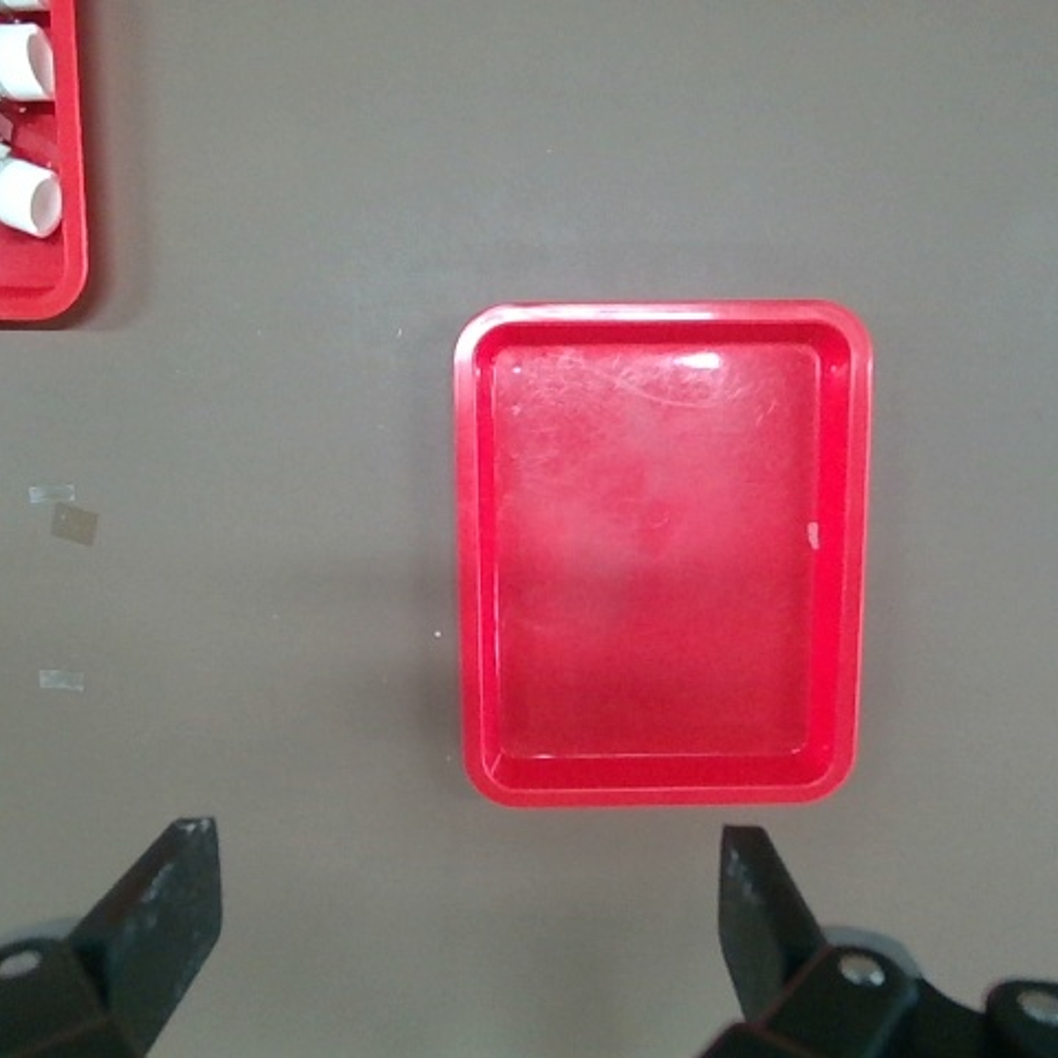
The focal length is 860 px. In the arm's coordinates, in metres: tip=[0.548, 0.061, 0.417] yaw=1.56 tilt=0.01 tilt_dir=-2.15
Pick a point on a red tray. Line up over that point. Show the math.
Red tray: pixel (662, 554)
Going straight down, the gripper lands at: (520, 553)
Error right in the picture: about 0.097 m
Error up in the picture: about -0.002 m
Picture right, in the arm's axes = (cos(yaw), sin(yaw)) = (cos(1.56), sin(1.56)) = (0.011, 1.000)
Picture up, in the arm's axes = (-sin(yaw), cos(yaw)) = (-1.000, 0.011)
Move = error right * picture right + error up * picture up = 0.097 * (0.011, 1.000) + (-0.002) * (-1.000, 0.011) = (0.003, 0.097) m
Goal = tip + move = (0.548, 0.061) + (0.003, 0.097) = (0.551, 0.158) m
Distance to move = sqrt(0.003^2 + 0.097^2) = 0.097 m
Lined up to begin with (within 0.02 m)? 0.097 >= 0.02, so no
